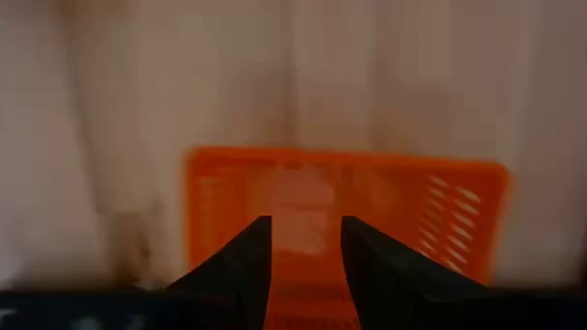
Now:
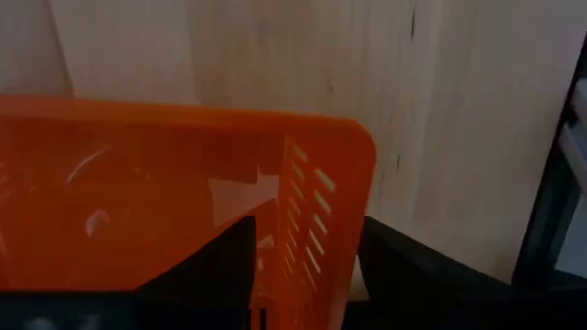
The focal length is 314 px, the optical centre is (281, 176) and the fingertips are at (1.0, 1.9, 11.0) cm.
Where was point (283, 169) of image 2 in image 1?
[426, 192]
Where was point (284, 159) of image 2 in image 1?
[427, 186]
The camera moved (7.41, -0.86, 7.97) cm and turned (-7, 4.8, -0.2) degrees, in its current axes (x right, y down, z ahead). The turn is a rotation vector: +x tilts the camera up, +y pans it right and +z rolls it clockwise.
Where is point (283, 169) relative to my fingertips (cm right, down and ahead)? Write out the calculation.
Match in image 1: (426, 192)
Lens distortion: small
Corrected for the turn = (426, 192) rotated by (7, -4.8, 0.2) degrees = (395, 154)
Disparity in x = 395 − 283 = 112 px
Pixels from centre = 395 − 281 = 114 px
Depth = (focal length × move right − pixels from centre × move ahead) / disparity = (314 × 7.41 − 114 × 7.97) / 112 = (2326.74 − 908.58) / 112 = 1418.16 / 112 = 12.7 cm
Right of the camera = (x − centre x) × depth / focal length = (283 − 281) × 12.7 / 314 = 0.1 cm
Down from the camera = (y − centre y) × depth / focal length = (169 − 176) × 12.7 / 314 = -0.3 cm
From the fingertips = (right, down, depth) − fingertips = (0.1, -0.3, 12.7) − (1.0, 1.9, 11.0) = (-0.9, -2.2, 1.7) cm
Is that point where the fingertips would close? no
